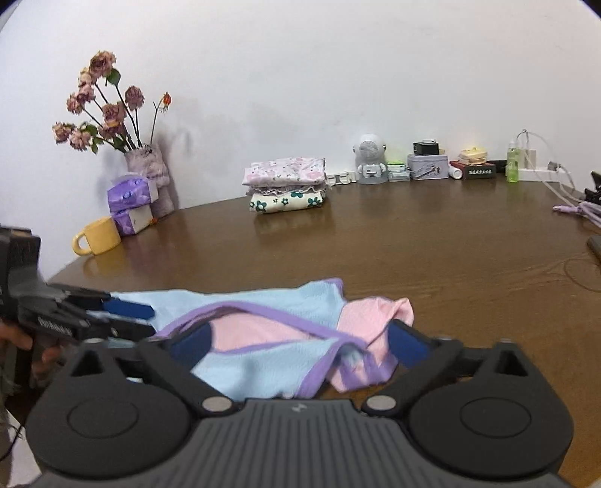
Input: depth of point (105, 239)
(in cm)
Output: I'd estimate 60.3 cm.
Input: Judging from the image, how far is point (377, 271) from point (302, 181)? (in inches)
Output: Just about 11.9 in.
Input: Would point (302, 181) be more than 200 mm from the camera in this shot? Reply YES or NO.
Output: YES.
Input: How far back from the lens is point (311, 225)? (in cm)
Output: 48.1 cm or so.
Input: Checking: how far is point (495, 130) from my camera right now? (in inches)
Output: Roughly 24.5 in.
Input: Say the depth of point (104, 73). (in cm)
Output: Its depth is about 46.4 cm.
